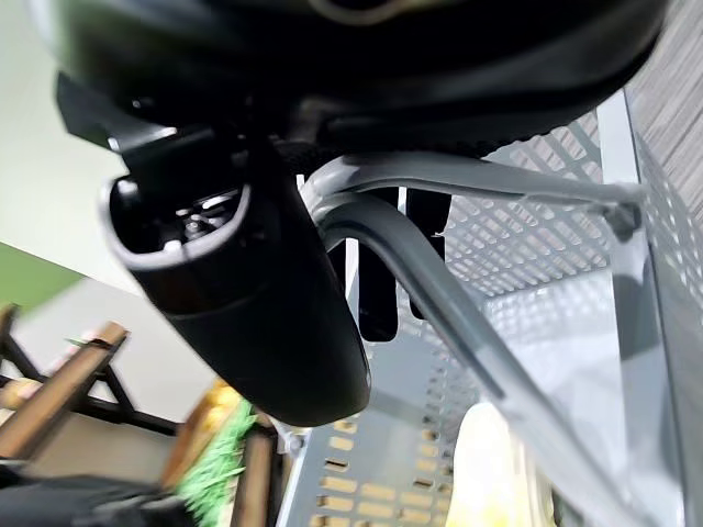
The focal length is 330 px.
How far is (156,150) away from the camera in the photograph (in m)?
0.050

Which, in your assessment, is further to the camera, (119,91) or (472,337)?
(472,337)

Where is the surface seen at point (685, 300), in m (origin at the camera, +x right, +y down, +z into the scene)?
(0.166, 0.013, 0.163)

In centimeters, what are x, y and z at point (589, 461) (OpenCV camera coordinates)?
(7.0, 5.5, 9.7)

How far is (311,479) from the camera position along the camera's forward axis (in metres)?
0.269

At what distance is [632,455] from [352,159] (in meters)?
0.161

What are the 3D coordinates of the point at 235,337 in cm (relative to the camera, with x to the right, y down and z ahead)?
(-2.3, 1.2, 6.5)

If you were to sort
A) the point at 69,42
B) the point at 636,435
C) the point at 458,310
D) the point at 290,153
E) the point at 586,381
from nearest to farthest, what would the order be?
the point at 69,42
the point at 290,153
the point at 458,310
the point at 636,435
the point at 586,381

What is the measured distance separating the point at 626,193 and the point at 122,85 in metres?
0.194

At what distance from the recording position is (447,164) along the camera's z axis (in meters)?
0.078

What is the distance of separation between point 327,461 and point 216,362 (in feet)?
0.836

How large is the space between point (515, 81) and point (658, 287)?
0.147 meters

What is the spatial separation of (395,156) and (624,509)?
0.147 m

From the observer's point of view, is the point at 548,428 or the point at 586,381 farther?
the point at 586,381

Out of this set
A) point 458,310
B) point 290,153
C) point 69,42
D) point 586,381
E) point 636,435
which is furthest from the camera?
point 586,381

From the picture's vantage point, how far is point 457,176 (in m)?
0.082

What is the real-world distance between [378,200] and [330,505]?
284 mm

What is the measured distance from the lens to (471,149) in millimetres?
69

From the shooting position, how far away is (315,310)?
6.8 centimetres

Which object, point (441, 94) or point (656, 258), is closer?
point (441, 94)

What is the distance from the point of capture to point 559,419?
0.095 meters

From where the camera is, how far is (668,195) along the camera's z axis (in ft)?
0.624

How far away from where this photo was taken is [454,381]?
1.258 ft
